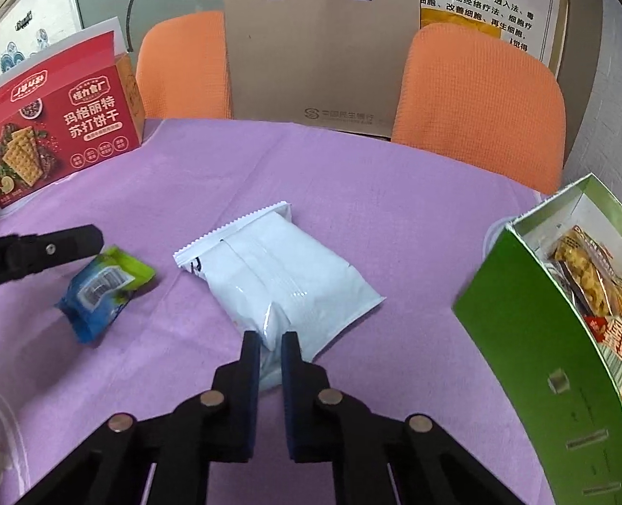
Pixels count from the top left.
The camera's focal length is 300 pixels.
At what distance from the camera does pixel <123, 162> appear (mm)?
261mm

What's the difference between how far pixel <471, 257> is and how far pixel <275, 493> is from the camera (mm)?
93mm

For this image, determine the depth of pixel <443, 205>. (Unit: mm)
221mm

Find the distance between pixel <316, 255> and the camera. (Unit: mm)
148mm

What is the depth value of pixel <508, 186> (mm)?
250mm

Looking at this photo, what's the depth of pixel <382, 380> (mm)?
131mm

